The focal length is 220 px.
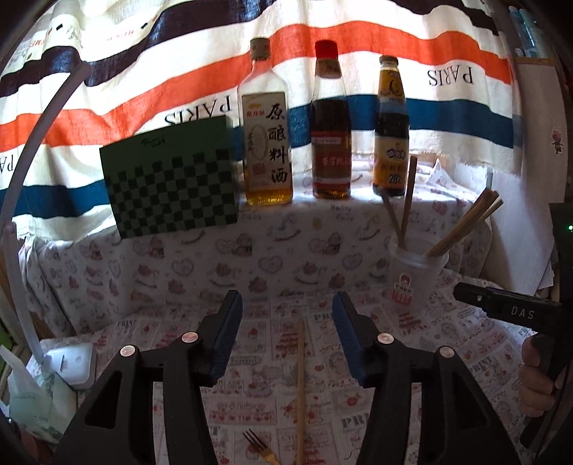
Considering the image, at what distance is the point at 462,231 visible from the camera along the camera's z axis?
0.619ft

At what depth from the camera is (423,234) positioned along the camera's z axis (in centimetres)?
31.8

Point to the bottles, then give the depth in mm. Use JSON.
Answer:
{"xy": [331, 122], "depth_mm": 278}

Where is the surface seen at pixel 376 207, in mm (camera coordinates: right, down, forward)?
(139, -47, 311)

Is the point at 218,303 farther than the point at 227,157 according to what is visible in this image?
Yes

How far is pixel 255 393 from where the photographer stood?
0.645 feet

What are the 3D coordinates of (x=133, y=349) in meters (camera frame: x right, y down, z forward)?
(-0.059, 0.043, 0.062)

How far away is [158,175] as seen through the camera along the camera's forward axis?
21.9 cm

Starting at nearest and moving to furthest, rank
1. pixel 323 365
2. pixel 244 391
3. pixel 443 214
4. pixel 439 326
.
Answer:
pixel 244 391 → pixel 323 365 → pixel 439 326 → pixel 443 214

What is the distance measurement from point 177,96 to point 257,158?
0.606ft

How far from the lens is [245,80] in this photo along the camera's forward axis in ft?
0.79

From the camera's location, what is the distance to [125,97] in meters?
0.21

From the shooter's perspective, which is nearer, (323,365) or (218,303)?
(323,365)

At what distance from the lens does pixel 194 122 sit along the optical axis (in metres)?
0.20

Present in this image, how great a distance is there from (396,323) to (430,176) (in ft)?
1.08

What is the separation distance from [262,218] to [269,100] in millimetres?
161

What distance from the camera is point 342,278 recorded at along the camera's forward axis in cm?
35.9

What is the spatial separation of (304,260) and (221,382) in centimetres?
21.0

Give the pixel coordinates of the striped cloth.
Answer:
(357, 40)
